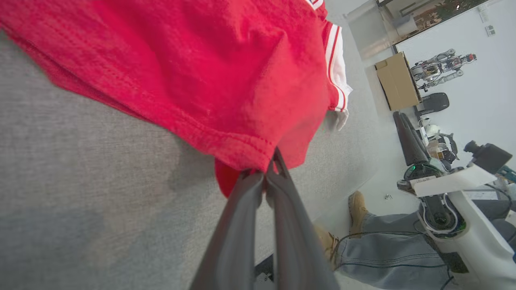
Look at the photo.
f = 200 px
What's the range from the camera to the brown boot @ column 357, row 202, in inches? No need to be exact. It's 40 inches away.
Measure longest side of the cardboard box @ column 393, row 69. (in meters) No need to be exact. 0.61 meters end to end.
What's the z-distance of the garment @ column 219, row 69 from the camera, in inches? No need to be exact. It's about 6 inches away.
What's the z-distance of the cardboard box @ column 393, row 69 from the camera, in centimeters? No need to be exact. 220 centimeters or so.
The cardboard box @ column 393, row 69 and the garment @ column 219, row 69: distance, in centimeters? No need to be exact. My estimate is 268 centimeters.
